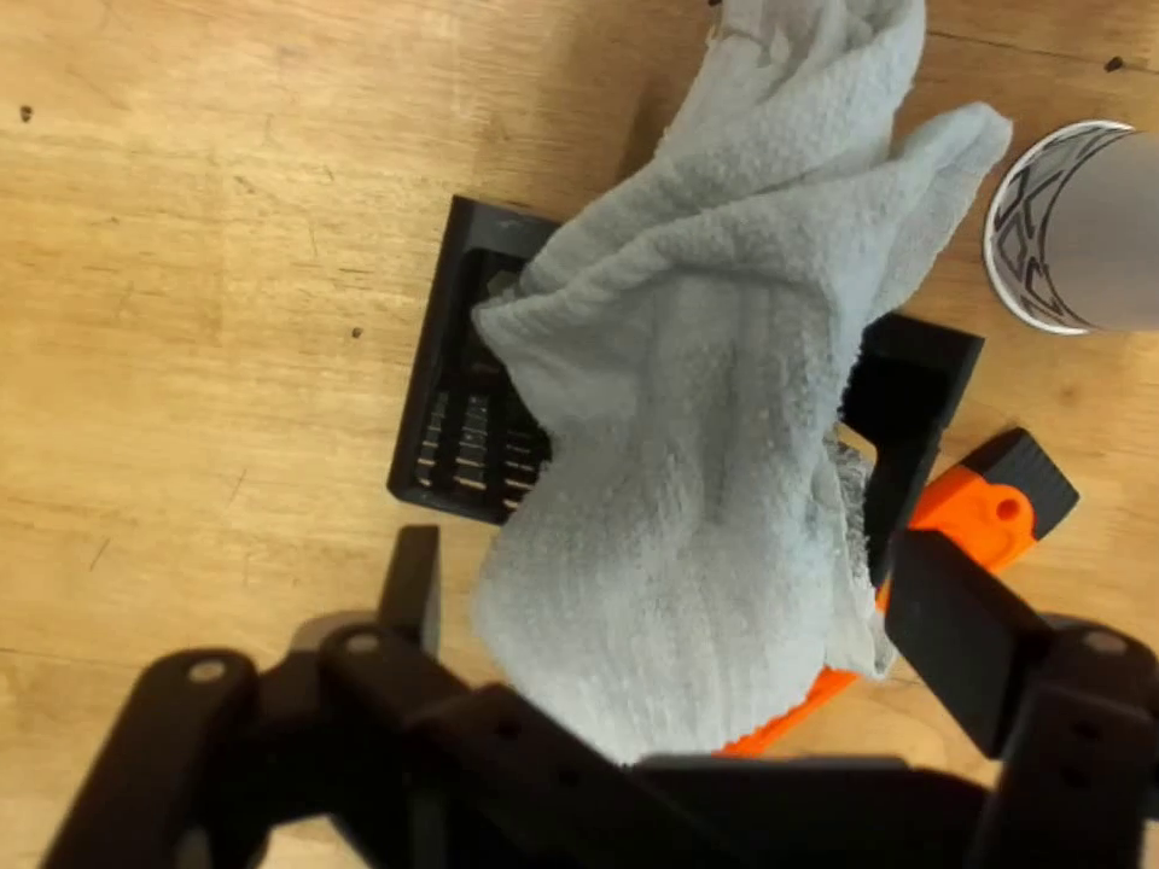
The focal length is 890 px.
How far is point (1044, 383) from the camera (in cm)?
35.4
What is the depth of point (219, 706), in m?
0.101
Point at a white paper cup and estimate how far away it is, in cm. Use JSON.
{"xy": [1114, 235], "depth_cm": 27.7}
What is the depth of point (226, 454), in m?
0.365
